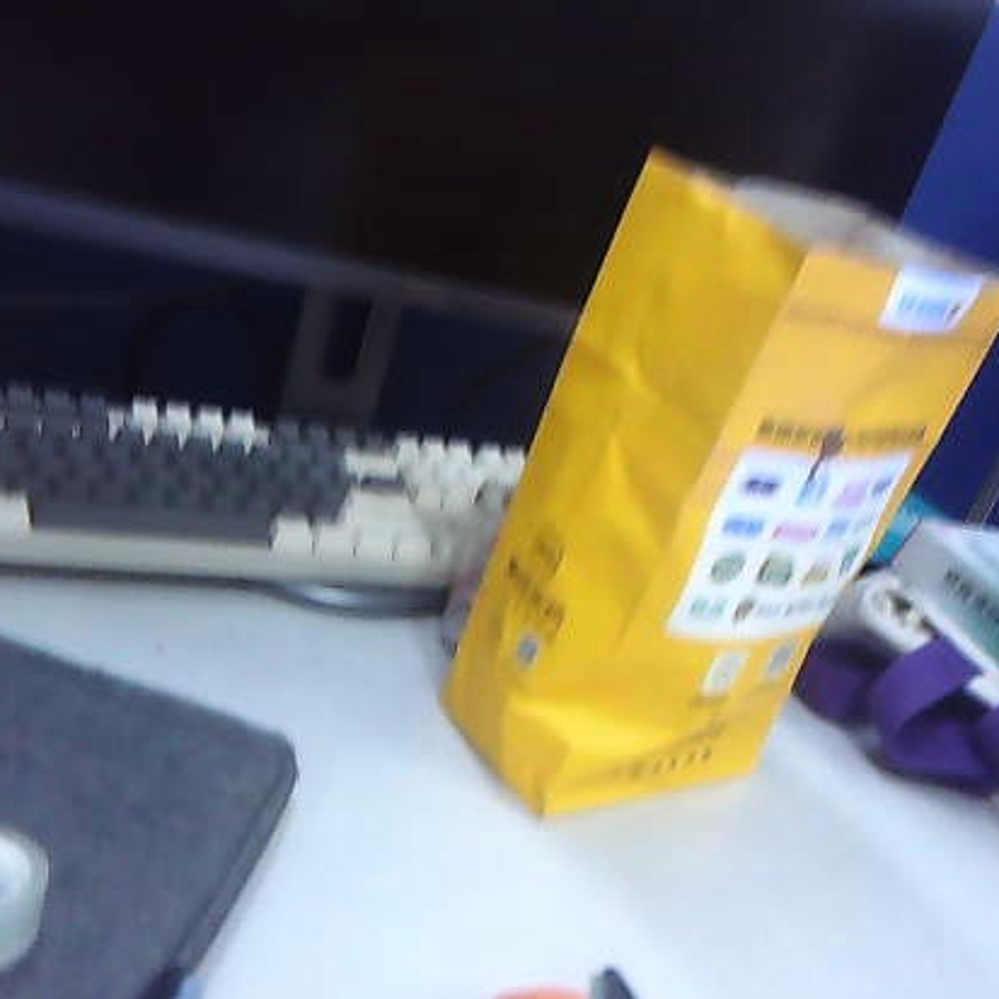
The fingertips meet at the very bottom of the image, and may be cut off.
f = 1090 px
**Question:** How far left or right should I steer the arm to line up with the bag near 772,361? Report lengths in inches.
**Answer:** 4 in to the right.

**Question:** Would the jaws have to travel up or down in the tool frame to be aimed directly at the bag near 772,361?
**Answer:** Down.

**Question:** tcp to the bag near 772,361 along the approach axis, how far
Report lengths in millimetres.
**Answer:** 319 mm.

